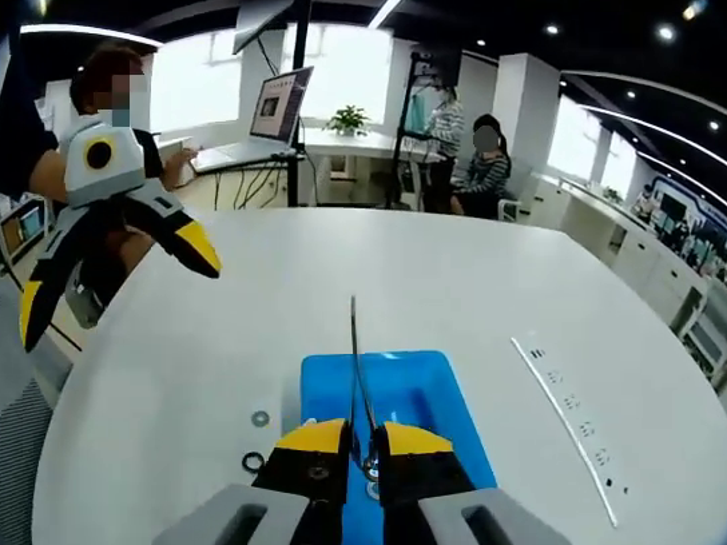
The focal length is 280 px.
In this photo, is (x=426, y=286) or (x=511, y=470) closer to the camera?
(x=511, y=470)

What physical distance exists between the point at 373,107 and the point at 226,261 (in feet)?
13.34

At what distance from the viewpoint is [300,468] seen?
66 millimetres

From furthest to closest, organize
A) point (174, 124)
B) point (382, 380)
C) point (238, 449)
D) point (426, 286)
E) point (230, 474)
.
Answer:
point (174, 124) → point (426, 286) → point (382, 380) → point (238, 449) → point (230, 474)

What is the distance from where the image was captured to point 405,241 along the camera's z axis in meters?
0.54

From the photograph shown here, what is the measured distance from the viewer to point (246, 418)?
20.5 cm

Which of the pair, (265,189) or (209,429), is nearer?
(209,429)

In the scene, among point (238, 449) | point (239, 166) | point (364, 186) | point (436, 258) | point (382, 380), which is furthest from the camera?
point (364, 186)

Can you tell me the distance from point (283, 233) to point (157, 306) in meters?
0.28

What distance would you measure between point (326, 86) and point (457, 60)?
2.82m

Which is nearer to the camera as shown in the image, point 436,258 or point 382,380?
point 382,380

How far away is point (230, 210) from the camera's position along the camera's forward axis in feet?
1.99

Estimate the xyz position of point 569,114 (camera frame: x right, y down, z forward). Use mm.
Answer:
(3494, -2825, 3296)

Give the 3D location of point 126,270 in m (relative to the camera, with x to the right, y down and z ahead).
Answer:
(-0.659, -0.022, 0.580)

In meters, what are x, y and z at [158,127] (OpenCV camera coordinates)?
(-3.256, -2.408, 3.182)

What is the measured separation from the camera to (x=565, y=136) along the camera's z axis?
349.6cm

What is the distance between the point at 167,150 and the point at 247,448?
4004 mm

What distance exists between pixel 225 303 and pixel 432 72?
5.783ft

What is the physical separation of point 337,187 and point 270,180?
1.16 m

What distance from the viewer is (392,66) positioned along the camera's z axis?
10.946ft

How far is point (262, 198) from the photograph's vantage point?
119.60 inches

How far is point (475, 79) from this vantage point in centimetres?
333.6

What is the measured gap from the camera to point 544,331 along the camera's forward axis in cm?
34.5
